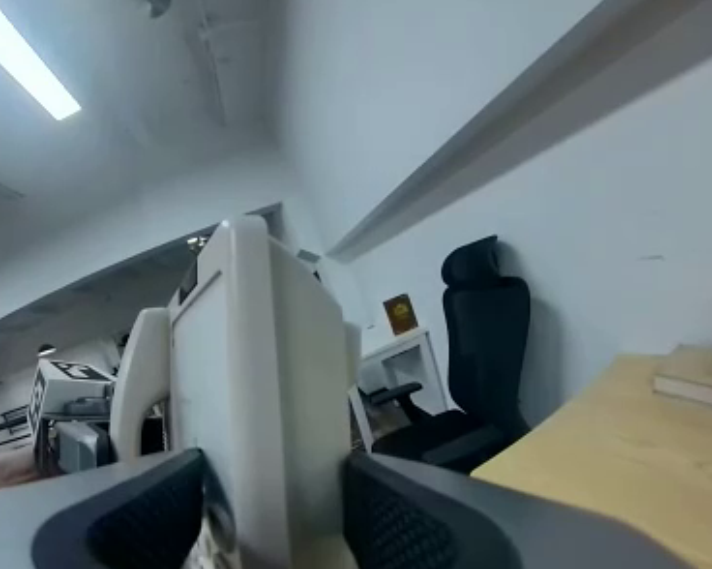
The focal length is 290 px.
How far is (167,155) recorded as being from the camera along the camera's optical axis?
8.622 ft

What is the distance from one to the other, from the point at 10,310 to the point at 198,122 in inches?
123.73

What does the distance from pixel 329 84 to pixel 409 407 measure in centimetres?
180.0

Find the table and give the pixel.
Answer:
(668, 486)

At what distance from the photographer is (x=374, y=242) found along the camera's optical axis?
2.165 meters

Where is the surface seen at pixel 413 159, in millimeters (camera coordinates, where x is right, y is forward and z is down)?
(237, 1158, -491)

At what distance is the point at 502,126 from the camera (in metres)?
0.910

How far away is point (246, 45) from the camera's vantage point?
193.9cm

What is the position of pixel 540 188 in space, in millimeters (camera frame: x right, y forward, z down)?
(582, 878, -299)

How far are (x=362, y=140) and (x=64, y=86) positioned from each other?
182.5 cm

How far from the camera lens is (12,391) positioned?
7.979 feet

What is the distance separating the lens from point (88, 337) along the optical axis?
3.025 metres

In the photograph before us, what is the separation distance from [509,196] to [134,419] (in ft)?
3.822

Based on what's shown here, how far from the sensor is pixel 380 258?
2.186 metres

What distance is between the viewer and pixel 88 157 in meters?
2.202

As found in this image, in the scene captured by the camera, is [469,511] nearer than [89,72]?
Yes

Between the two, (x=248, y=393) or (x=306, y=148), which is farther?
(x=306, y=148)

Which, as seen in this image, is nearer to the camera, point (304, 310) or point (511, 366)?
point (304, 310)
